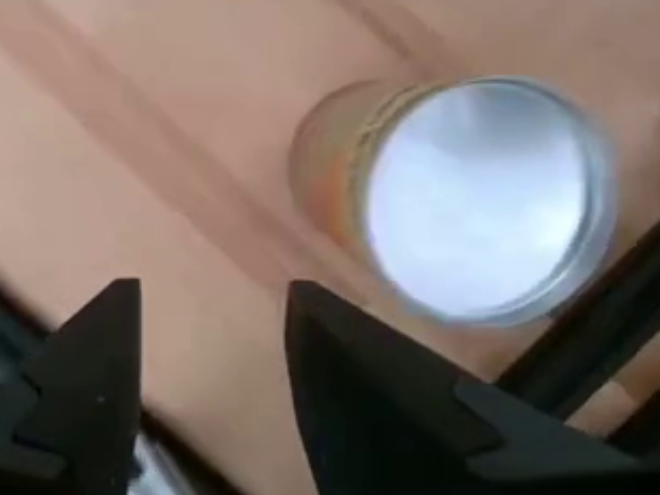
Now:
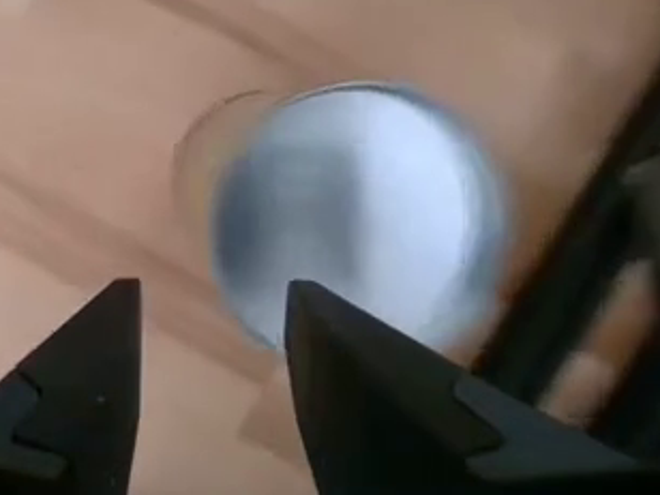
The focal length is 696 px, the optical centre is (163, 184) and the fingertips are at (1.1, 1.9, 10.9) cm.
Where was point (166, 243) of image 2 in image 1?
[275, 200]
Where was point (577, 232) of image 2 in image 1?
[635, 270]
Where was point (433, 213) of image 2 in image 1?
[551, 206]
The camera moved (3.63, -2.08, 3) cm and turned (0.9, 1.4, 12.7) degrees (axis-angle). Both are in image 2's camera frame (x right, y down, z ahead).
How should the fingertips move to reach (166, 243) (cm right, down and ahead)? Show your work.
Match in image 1: (275, 200)
Lens distortion: small
Without the rotation = (275, 200) rotated by (-0.9, -1.4, -12.7) degrees = (260, 188)
Parallax in x = 260 - 166 = 94 px
Pixels from centre = 260 - 163 = 97 px
Depth = (focal length · move right - pixels from centre · move ahead) / parallax = (696 · 3.63 - 97 · 3) / 94 = (2526.48 - 291) / 94 = 2235.48 / 94 = 23.8 cm
Right of the camera = (x - centre x) · depth / focal length = (166 - 163) · 23.8 / 696 = 0.1 cm
Down from the camera = (y - centre y) · depth / focal length = (243 - 184) · 23.8 / 696 = 2.0 cm
From the fingertips = (right, down, depth) - fingertips = (0.1, 2.0, 23.8) - (1.1, 1.9, 10.9) = (-1.0, 0.1, 12.9) cm
Between the fingers? no
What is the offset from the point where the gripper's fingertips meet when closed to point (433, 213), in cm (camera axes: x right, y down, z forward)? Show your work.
Match in image 1: (551, 206)
Lens distortion: small
Without the rotation = (551, 206) rotated by (-0.9, -1.4, -12.7) degrees = (526, 134)
Parallax in x = 526 - 433 = 93 px
Pixels from centre = 526 - 163 = 363 px
Depth = (focal length · move right - pixels from centre · move ahead) / parallax = (696 · 3.63 - 363 · 3) / 93 = (2526.48 - 1089) / 93 = 1437.48 / 93 = 15.5 cm
Right of the camera = (x - centre x) · depth / focal length = (433 - 163) · 15.5 / 696 = 6.0 cm
Down from the camera = (y - centre y) · depth / focal length = (213 - 184) · 15.5 / 696 = 0.6 cm
From the fingertips = (right, down, depth) - fingertips = (6.0, 0.6, 15.5) - (1.1, 1.9, 10.9) = (4.9, -1.3, 4.6) cm
Between the fingers? no
